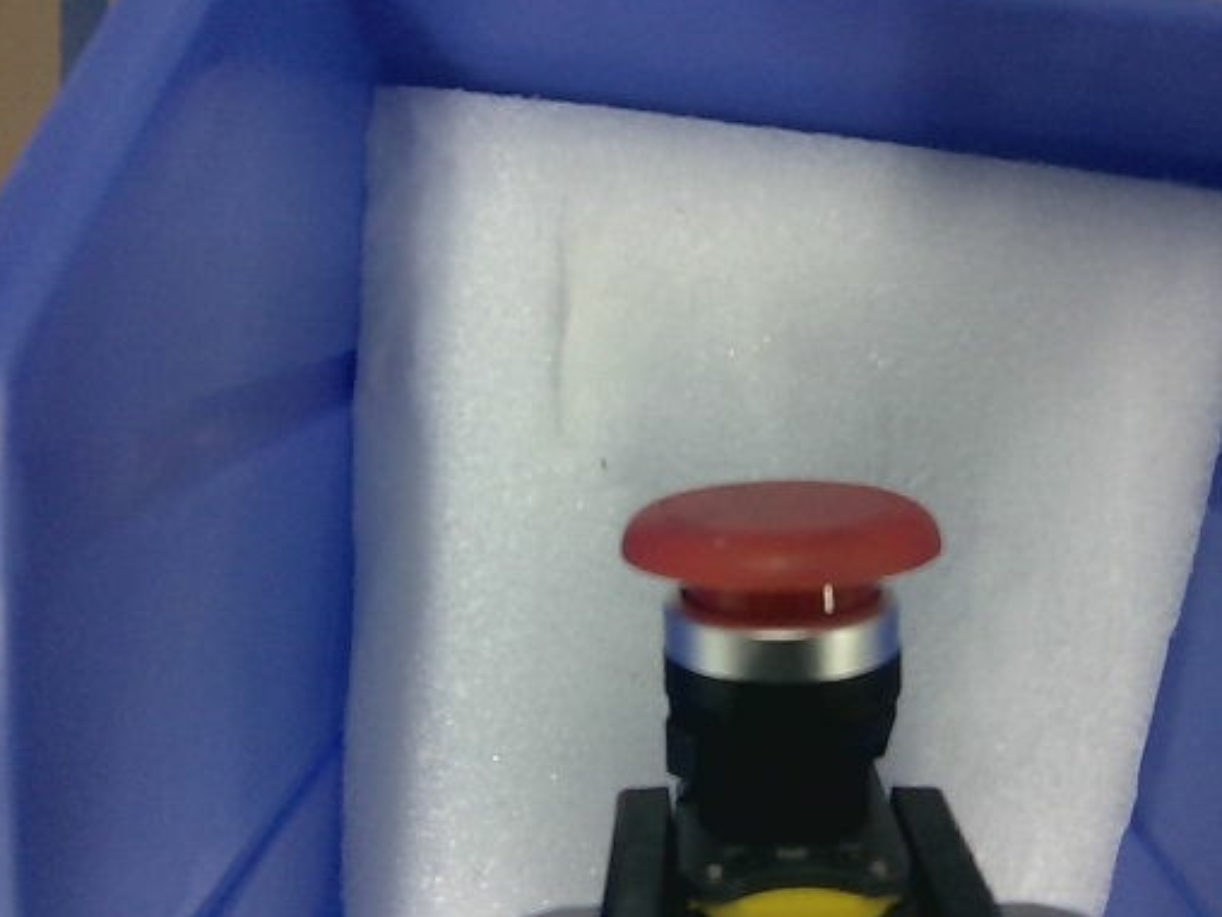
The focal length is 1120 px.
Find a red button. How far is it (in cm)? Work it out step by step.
Position in the image: (782, 537)
Edge pixels: (624, 551), (941, 551)
Apparent size = 941 - 624 = 317 px
Actual size ≈ 4.1 cm
Distance = focal length * actual size / apparent size = 1120 * 4.1 / 317 = 14.5 cm
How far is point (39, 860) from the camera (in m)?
0.134
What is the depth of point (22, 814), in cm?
12.9
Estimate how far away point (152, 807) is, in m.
0.161
